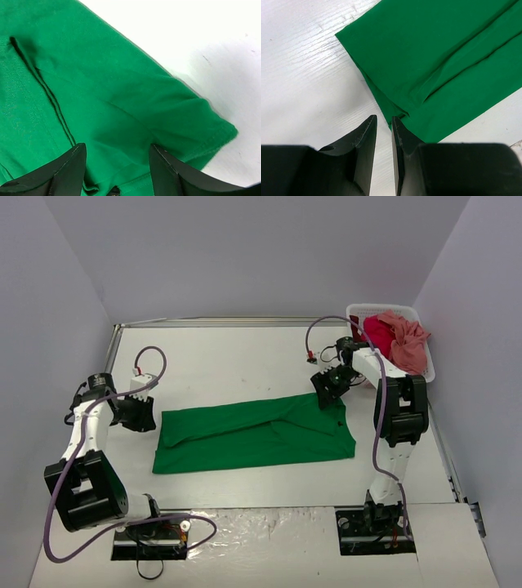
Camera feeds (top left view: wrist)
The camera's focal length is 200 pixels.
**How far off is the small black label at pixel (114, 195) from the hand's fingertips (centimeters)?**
It measures 7.8 cm.

